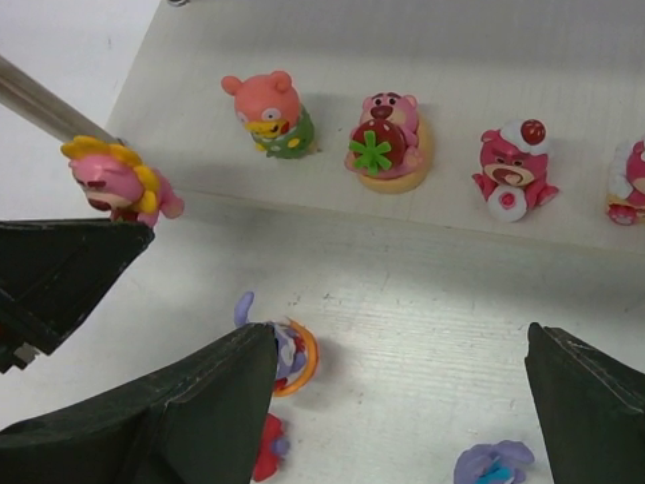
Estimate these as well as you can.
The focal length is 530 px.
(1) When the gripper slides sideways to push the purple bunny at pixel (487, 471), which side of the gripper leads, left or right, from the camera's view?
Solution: right
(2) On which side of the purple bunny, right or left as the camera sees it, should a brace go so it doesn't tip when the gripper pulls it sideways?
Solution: left
